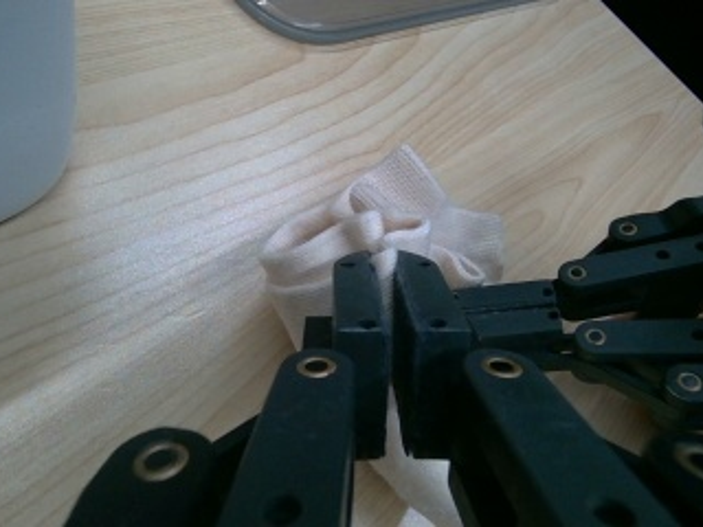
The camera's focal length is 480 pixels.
Tell me if the sock located at <396, 207> is beyond 200 mm from the camera. True or false?
false
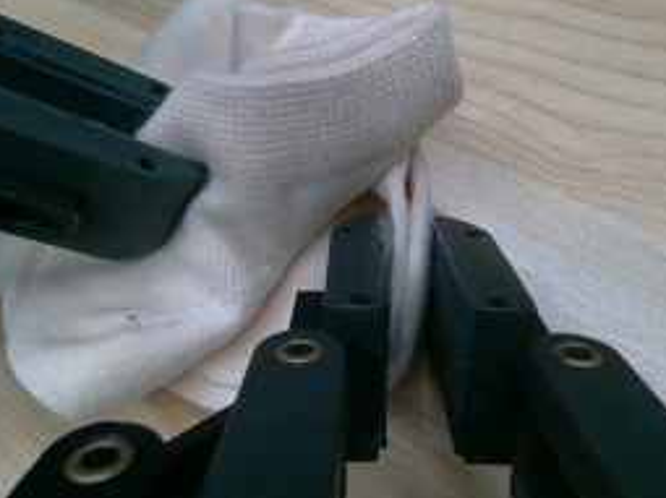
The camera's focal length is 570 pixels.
Tell me if the sock located at <317, 100> is beyond 50 mm from the camera. True or false?
true
